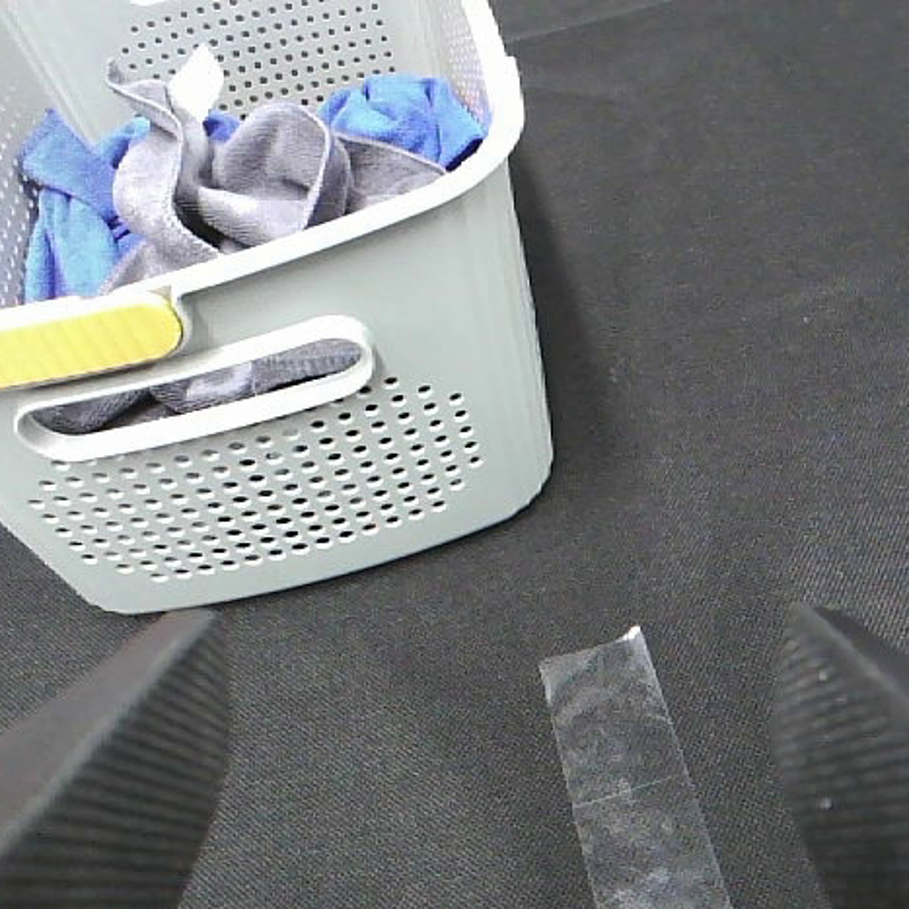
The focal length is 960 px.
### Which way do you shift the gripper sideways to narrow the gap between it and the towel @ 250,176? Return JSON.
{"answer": "left"}

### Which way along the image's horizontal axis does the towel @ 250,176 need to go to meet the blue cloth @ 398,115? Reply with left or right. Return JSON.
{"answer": "right"}

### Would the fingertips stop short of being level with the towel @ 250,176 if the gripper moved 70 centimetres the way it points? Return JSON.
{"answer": false}

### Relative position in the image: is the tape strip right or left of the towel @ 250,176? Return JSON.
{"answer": "right"}

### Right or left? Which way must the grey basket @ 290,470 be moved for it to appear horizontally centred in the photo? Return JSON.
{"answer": "right"}

